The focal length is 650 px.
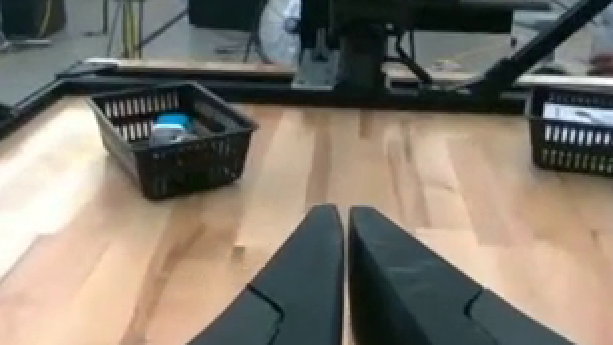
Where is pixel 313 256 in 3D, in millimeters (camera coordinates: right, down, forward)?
(1, 11, 85)

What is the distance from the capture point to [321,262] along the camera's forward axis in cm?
8.3

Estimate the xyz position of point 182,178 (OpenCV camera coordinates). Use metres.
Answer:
(-0.094, 0.004, 0.484)

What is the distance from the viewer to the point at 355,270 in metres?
0.092

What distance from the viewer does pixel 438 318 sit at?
6.9 cm

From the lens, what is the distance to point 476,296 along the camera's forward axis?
7.4 cm

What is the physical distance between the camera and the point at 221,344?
0.206ft

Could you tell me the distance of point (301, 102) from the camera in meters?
0.666

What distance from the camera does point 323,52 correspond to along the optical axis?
0.728 meters

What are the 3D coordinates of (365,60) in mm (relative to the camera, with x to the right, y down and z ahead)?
(61, -118, 678)

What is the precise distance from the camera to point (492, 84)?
0.666 m

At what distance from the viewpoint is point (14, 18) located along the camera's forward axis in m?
3.431
